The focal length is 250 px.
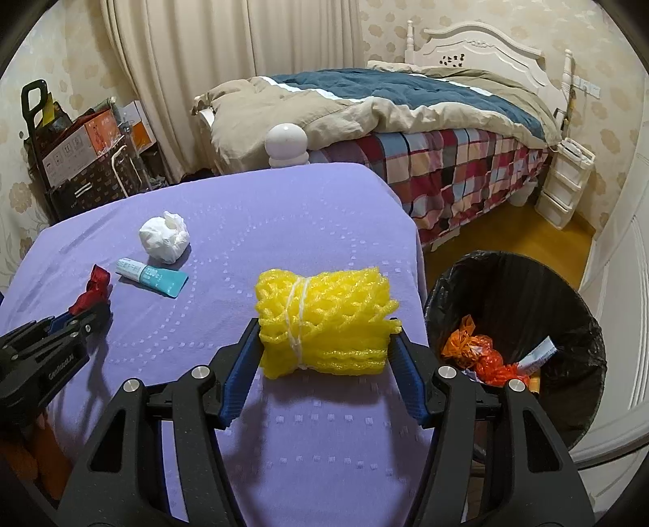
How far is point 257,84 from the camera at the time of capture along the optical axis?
0.817 metres

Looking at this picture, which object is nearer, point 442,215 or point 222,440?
point 222,440

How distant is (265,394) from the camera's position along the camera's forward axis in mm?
116

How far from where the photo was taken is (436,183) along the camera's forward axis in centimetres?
56.4

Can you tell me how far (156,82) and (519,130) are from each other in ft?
6.799

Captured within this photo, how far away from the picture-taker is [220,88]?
2.655ft

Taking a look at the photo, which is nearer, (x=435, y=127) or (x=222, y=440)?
(x=222, y=440)

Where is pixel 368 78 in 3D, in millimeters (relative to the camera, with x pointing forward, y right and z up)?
(811, 175, 749)

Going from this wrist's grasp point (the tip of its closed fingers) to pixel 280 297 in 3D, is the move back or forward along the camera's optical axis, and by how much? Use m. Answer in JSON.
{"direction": "back", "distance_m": 0.021}

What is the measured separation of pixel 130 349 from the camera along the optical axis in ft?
0.441

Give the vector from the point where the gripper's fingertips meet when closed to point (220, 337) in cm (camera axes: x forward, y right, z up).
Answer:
(1.3, -6.7, -1.1)

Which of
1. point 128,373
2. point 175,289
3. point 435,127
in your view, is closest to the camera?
point 128,373

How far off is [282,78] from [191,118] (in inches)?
35.00

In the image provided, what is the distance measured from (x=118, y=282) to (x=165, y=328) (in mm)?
99

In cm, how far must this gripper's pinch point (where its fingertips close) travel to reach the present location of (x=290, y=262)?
6.9

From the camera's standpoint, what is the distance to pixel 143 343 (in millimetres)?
139

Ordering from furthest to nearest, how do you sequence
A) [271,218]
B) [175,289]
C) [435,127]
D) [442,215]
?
[442,215] > [435,127] > [271,218] > [175,289]

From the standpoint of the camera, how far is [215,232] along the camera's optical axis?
0.217 meters

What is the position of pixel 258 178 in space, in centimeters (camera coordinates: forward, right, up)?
(28.2, -8.0, 9.9)

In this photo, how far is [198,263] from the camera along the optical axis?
0.190m

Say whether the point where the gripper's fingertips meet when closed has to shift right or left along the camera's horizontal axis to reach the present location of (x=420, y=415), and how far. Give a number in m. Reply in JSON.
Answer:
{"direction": "right", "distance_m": 0.028}

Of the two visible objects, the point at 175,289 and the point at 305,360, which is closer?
the point at 305,360

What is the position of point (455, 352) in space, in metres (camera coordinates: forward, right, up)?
(0.274, 0.167, -0.117)

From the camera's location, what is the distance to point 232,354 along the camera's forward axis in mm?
86

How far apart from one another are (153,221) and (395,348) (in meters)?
0.215

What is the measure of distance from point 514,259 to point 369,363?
11.46 inches

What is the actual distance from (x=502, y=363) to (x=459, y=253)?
0.865 m
